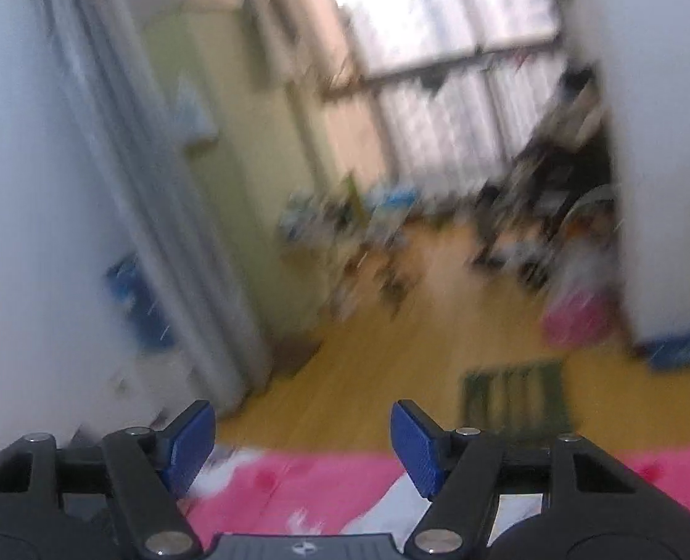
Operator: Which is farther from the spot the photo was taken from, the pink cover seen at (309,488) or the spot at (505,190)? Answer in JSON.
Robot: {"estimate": "spot at (505,190)"}
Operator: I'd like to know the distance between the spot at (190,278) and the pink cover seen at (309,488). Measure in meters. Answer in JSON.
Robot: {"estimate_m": 1.14}
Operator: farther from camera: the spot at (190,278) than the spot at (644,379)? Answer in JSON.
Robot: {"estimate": true}
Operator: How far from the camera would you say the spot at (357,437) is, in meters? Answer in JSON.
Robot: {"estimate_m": 1.39}
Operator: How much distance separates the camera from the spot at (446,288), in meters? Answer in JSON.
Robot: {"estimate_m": 2.02}
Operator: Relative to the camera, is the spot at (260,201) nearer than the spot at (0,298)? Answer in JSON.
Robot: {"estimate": false}
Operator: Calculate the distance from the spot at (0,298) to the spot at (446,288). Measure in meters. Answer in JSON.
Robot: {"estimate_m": 1.77}
